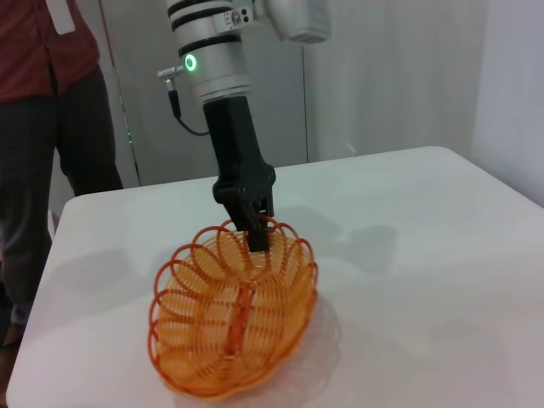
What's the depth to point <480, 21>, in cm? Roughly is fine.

78 cm

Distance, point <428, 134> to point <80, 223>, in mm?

655 mm

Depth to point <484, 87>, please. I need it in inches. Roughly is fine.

31 in

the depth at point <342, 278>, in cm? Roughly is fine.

55 cm

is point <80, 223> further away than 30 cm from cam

yes

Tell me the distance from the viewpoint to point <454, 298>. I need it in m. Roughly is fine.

0.52 m

